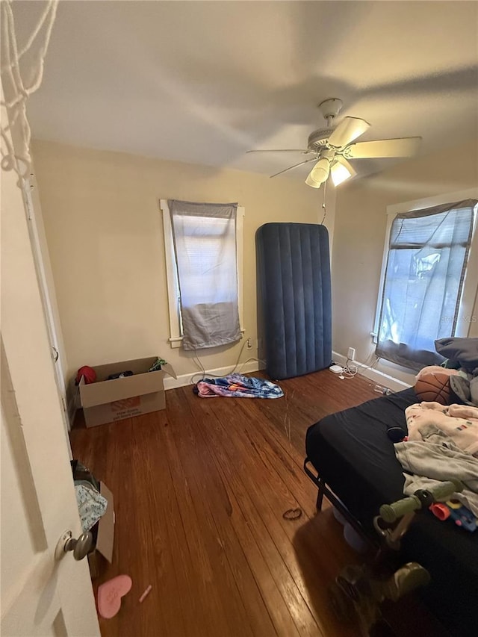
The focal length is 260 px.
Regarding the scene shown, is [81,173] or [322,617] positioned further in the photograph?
[81,173]

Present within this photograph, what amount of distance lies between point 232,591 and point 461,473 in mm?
1087

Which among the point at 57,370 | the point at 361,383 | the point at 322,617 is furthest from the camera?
the point at 361,383

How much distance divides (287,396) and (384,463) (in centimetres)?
162

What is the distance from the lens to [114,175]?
92.7 inches

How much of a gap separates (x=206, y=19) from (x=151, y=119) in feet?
2.86

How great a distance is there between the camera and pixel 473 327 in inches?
87.0

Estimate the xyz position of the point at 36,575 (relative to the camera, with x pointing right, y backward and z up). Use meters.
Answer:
(-0.38, -0.48, -0.48)

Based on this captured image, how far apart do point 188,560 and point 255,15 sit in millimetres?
2506

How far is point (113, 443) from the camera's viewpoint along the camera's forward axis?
207 centimetres

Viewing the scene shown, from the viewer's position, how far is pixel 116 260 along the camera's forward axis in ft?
8.09

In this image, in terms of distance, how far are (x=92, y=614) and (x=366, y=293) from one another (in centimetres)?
328

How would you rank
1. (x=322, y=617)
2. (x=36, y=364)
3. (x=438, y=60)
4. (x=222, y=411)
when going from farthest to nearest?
(x=222, y=411), (x=438, y=60), (x=322, y=617), (x=36, y=364)

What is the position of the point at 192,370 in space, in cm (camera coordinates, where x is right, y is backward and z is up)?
(-55, -302, -61)

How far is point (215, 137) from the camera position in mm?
2076

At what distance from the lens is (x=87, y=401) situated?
2.12m

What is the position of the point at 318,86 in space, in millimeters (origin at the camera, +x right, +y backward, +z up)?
(469, -1515, 1365)

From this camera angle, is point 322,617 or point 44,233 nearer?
point 322,617

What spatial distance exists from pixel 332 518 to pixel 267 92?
8.31ft

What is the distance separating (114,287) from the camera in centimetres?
251

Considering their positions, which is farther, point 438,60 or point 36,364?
point 438,60

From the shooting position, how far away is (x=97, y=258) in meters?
2.39

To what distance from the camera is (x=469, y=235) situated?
2.16 metres
